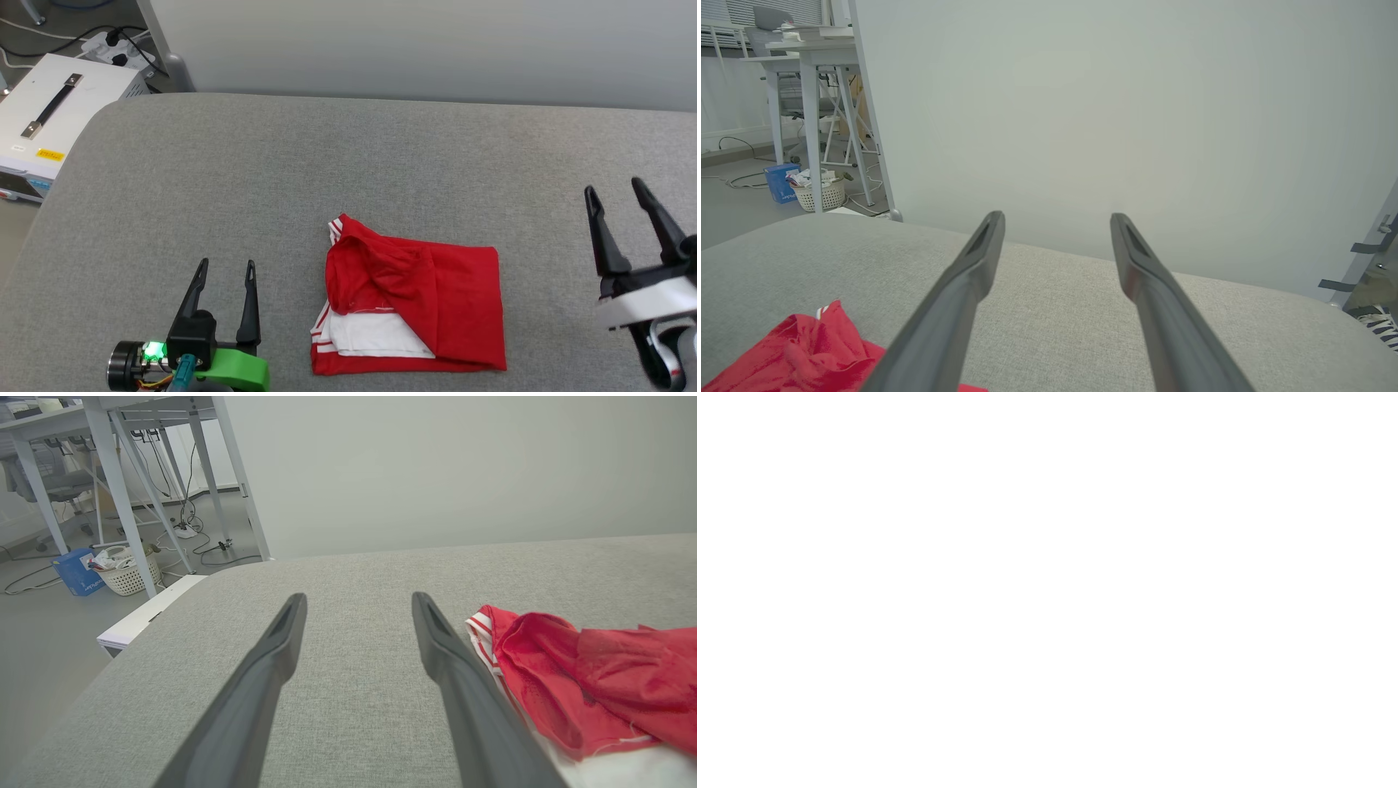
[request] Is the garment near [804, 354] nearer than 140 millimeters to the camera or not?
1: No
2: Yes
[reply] 1: No
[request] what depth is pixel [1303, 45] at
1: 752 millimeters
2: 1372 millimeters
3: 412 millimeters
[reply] 3: 412 millimeters
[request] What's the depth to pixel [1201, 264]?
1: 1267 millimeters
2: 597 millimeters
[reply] 2: 597 millimeters
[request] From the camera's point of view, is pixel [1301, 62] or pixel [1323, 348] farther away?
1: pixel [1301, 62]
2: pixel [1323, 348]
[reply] 1: pixel [1301, 62]
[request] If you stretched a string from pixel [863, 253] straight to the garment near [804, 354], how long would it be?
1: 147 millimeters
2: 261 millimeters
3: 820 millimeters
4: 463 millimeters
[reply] 2: 261 millimeters
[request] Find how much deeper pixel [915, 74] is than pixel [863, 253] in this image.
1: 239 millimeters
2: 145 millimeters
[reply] 1: 239 millimeters
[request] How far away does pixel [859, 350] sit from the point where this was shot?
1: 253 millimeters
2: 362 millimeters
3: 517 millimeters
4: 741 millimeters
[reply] 1: 253 millimeters
